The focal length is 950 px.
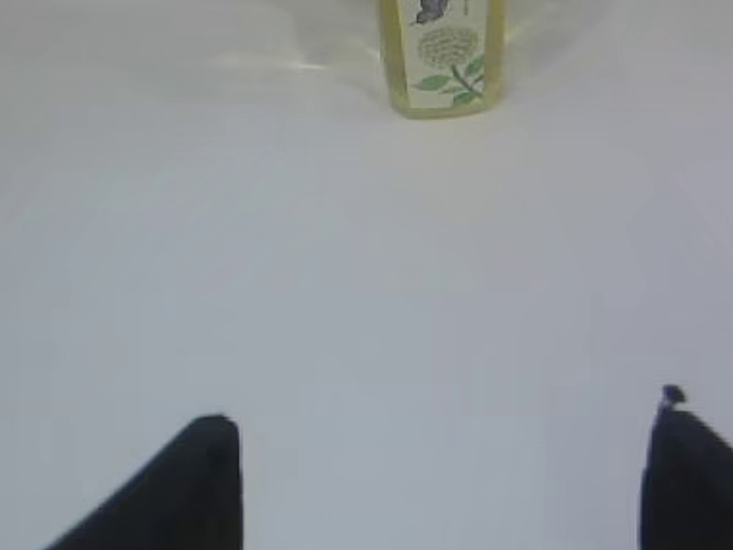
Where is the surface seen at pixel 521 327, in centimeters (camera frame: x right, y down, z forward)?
(6.7, 2.3, 40.8)

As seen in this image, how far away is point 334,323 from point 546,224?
0.11 m

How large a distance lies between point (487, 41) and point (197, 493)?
37.6 centimetres

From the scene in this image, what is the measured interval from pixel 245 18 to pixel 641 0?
0.23 meters

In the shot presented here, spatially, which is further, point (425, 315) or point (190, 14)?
point (190, 14)

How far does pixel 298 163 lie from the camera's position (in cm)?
47.6

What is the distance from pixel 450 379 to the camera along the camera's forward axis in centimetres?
39.7

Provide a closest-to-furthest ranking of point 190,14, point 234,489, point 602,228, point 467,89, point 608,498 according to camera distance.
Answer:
1. point 234,489
2. point 608,498
3. point 602,228
4. point 467,89
5. point 190,14

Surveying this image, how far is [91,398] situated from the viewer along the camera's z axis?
0.41m

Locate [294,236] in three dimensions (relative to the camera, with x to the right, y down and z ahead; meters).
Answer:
(-0.034, -0.018, 0.449)

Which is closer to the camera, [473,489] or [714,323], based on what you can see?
[473,489]

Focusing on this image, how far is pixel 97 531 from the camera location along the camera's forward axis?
3.63 inches

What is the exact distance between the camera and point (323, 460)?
38.2cm

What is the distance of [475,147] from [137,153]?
172 mm

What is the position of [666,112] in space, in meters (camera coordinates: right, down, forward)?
(0.152, -0.082, 0.471)

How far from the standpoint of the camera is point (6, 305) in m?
0.44

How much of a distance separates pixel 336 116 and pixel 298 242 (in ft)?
0.27

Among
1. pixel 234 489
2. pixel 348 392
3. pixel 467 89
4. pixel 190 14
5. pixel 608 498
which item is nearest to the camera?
pixel 234 489

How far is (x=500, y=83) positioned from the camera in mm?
482

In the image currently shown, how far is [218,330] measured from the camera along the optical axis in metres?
0.42

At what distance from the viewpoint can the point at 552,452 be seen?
1.225 ft

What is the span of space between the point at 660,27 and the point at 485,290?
0.655 feet
